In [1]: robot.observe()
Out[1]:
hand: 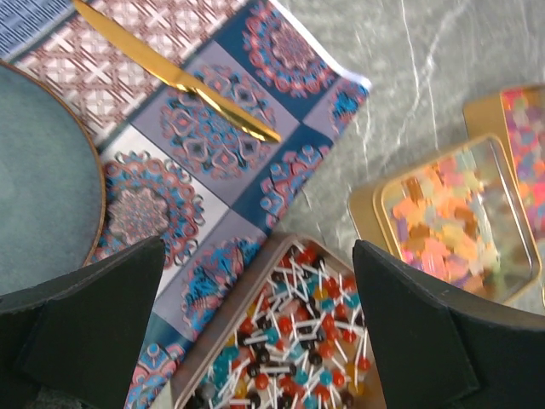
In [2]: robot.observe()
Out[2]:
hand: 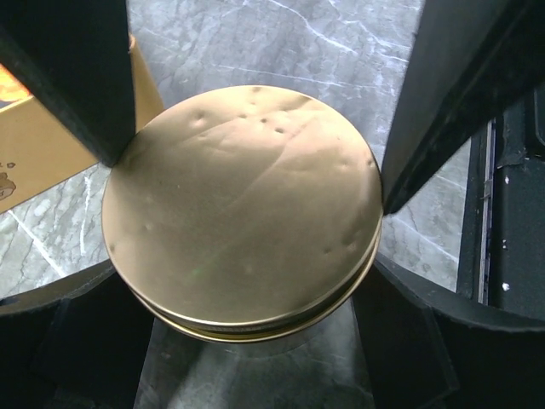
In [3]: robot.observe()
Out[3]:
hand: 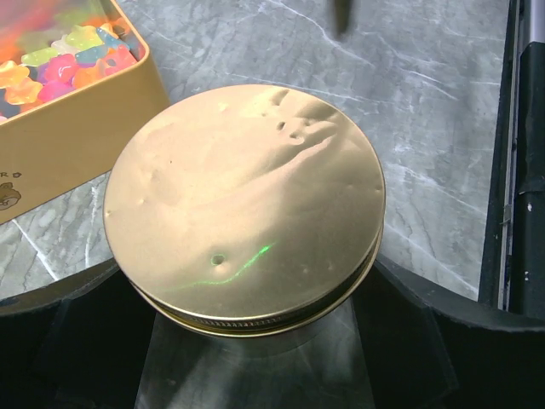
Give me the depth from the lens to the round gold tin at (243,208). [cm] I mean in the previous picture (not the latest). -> About 9.0 centimetres.
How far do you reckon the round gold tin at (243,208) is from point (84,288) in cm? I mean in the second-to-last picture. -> About 4.6 centimetres.
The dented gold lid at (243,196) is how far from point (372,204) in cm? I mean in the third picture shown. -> About 3.5 centimetres.
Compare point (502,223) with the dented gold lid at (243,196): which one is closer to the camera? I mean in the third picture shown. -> The dented gold lid at (243,196).
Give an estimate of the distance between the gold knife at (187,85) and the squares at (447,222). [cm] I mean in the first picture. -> About 32.7 centimetres.
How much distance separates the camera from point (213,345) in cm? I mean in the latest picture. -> About 13.6 centimetres.
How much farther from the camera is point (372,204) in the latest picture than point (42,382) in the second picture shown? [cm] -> 2.1 centimetres.
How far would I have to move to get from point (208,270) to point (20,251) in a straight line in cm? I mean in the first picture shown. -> About 14.6 centimetres.
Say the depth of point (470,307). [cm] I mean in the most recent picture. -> About 7.6 centimetres.
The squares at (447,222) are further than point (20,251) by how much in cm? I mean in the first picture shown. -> About 14.4 centimetres.
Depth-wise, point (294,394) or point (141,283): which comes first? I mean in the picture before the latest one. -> Point (141,283).
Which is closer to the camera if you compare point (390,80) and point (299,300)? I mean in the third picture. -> Point (299,300).
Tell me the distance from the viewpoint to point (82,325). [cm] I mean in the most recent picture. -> About 8.2 centimetres.
